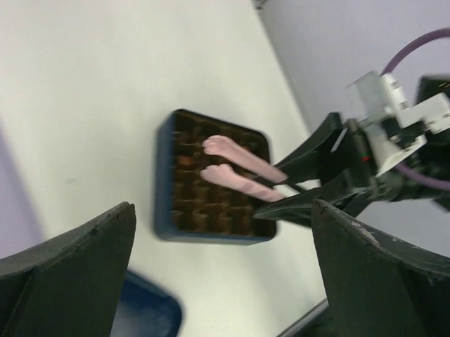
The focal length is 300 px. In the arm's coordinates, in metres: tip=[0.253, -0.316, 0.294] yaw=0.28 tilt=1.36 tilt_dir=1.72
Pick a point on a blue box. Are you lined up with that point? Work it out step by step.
Blue box: at (202, 212)
Going straight down, the gripper lands at: (102, 270)
Offset right in the image ≈ 0.114 m
Offset up in the image ≈ 0.081 m
Image right, in the arm's axes = (cos(yaw), sin(yaw)) = (cos(0.28), sin(0.28)) = (0.961, 0.276)
Image up, in the arm's axes = (-sin(yaw), cos(yaw)) = (-0.276, 0.961)
Move = offset right × image right + offset up × image up = 0.114 × (0.961, 0.276) + 0.081 × (-0.276, 0.961) = (0.087, 0.109) m
New position = tip + move = (0.253, -0.316) + (0.087, 0.109) = (0.340, -0.207) m
Length of the move = √(0.087² + 0.109²) = 0.139 m
Lined up (within 0.02 m)? 0.139 ≥ 0.02, so no
